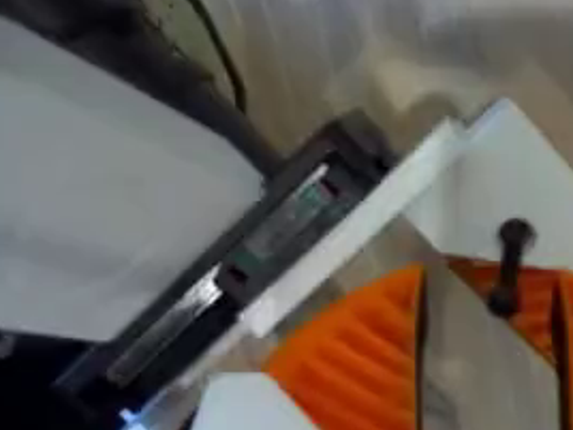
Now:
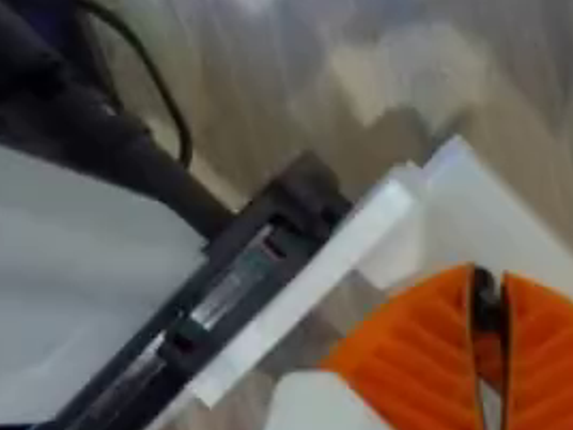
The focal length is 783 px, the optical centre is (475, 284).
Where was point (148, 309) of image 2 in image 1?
[208, 236]
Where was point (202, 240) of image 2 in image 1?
[259, 176]
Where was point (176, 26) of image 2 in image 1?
[224, 7]
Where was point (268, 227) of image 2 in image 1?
[323, 167]
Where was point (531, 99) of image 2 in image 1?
[564, 85]
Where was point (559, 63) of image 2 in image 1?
out of view
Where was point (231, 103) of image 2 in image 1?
[274, 83]
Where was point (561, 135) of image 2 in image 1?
out of view
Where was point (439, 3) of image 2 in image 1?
out of view
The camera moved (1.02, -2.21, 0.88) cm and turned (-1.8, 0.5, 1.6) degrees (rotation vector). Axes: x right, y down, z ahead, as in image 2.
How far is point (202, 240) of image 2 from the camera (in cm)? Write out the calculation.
In image 1: (259, 176)
Lens distortion: small
Without the rotation = (259, 176) rotated by (1.8, -0.5, -1.6) degrees = (247, 157)
Disparity in y = 157 - 240 = -83 px
Pixels from centre = 157 - 284 = -127 px
Depth = (focal length * move down - pixels from centre * move ahead) / disparity = (783 * (-2.21) - (-127) * 0.88) / (-83) = (-1730.43 - (-111.76)) / (-83) = -1618.67 / (-83) = 19.5 cm
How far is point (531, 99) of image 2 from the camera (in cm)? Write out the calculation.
In image 1: (564, 85)
Lens distortion: small
Without the rotation = (564, 85) rotated by (1.8, -0.5, -1.6) degrees = (552, 56)
Disparity in y = 56 - 99 = -43 px
Pixels from centre = 56 - 284 = -228 px
Depth = (focal length * move down - pixels from centre * move ahead) / disparity = (783 * (-2.21) - (-228) * 0.88) / (-43) = (-1730.43 - (-200.64)) / (-43) = -1529.79 / (-43) = 35.6 cm
